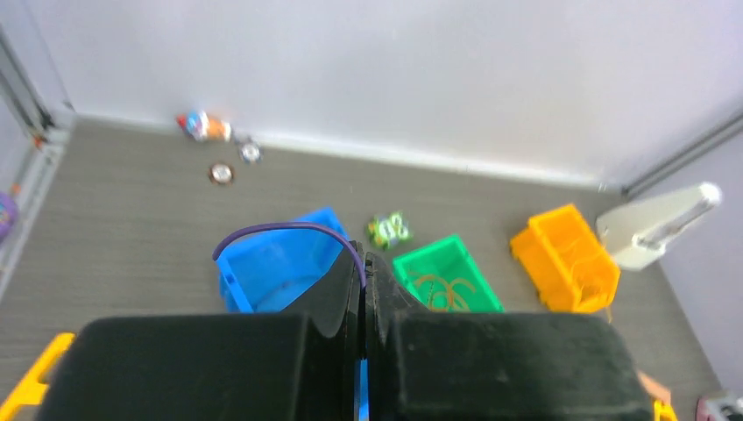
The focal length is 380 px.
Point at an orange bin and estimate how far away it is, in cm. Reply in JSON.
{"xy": [558, 278], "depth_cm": 60.8}
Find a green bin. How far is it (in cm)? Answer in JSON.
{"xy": [437, 272], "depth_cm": 59.5}
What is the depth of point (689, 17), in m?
0.537
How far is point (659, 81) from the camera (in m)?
0.634
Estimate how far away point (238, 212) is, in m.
0.566
